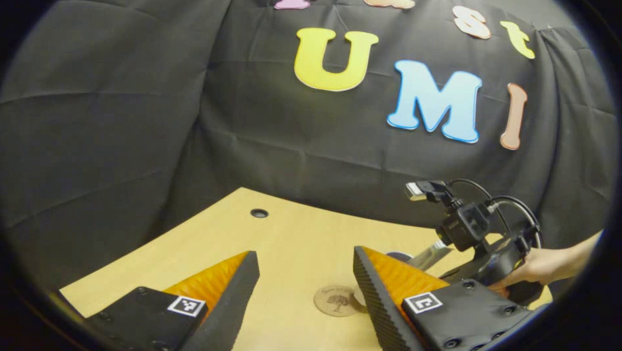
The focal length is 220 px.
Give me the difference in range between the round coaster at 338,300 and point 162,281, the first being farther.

8.4 cm

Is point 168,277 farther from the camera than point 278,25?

No

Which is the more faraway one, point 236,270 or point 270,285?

Point 270,285

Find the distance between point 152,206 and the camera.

83.3 cm

